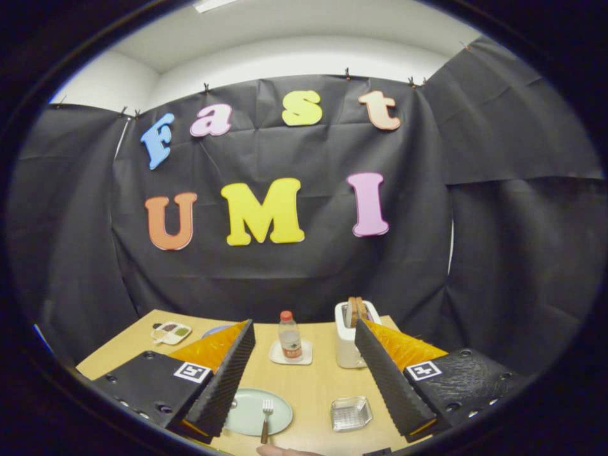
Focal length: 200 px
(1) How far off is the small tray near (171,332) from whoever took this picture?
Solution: 577 millimeters
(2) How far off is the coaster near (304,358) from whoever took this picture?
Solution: 508 millimeters
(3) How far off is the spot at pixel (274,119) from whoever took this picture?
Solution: 887 millimeters
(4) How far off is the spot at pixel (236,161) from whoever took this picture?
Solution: 885 millimeters
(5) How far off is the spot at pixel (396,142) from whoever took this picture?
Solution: 829 millimeters
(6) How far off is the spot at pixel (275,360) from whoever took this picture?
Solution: 505 millimeters
